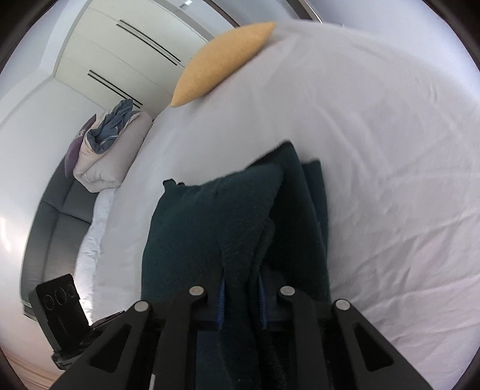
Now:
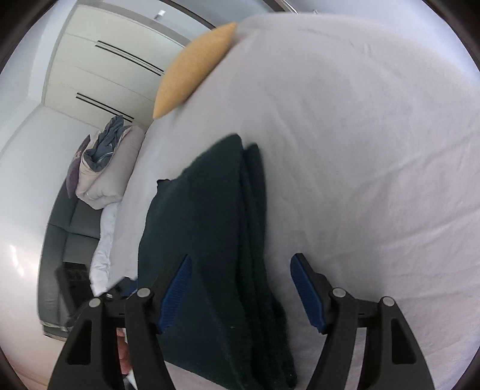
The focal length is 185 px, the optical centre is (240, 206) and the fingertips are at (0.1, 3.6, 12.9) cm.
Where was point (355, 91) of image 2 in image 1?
[428, 133]
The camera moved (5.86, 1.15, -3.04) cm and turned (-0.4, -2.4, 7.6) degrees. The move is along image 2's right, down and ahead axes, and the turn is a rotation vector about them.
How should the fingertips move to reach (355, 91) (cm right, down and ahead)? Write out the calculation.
Same point in image 1: (428, 133)
Lens distortion: too large to triangulate
Estimated depth ≈ 11.1 cm
Right of the camera ≈ 9.8 cm
Down from the camera ≈ -9.8 cm
Offset = (right, down, depth) - fingertips = (9.8, -9.8, 11.1) - (0.1, 3.6, 12.9) = (9.7, -13.4, -1.8) cm
Would closing now pinch that exact spot? no
